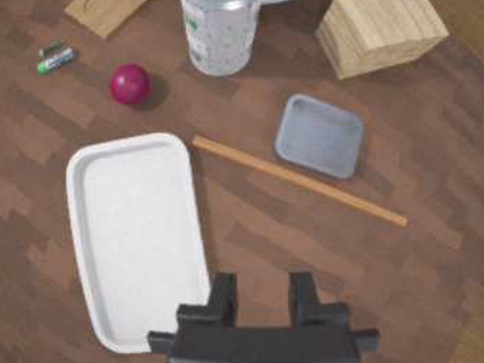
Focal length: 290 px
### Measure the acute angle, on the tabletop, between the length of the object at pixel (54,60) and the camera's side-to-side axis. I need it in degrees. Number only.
20

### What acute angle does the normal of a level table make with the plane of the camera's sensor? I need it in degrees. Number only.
84

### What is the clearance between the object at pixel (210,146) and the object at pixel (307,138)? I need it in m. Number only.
0.006

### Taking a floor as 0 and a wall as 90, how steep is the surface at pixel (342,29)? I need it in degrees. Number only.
90

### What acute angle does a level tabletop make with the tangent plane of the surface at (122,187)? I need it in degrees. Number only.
0

